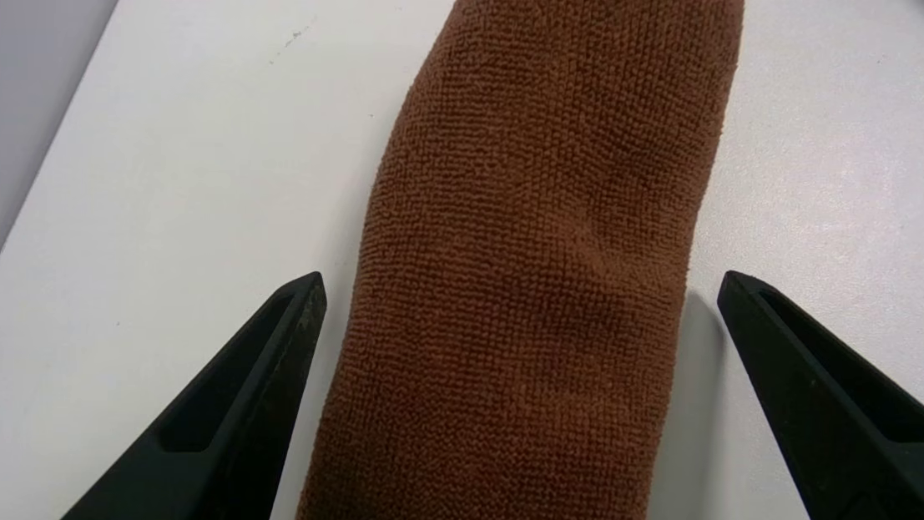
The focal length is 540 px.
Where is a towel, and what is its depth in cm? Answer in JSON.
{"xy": [532, 249], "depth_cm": 9.5}
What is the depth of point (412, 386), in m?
0.097
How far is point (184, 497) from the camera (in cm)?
6.7
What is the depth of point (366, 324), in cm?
10.2
